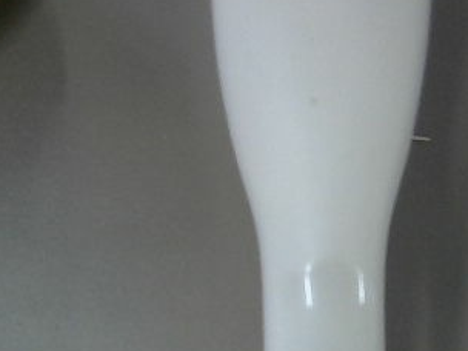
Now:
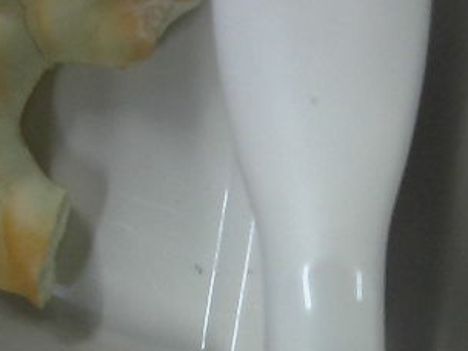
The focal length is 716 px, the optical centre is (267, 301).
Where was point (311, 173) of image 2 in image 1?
moved
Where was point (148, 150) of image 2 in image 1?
out of view
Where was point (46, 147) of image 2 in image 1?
out of view
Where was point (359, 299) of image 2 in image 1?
moved
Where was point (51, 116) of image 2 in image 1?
out of view
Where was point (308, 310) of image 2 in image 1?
moved
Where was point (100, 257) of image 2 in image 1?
out of view
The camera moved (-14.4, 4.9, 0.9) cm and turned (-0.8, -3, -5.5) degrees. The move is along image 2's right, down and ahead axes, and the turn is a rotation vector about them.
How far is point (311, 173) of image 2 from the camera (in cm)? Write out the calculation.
Same point in image 1: it moved, so can't triangulate
Estimated depth: about 12.4 cm
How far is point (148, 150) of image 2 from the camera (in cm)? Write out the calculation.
Same point in image 1: out of view, so can't triangulate
Estimated depth: about 21.2 cm
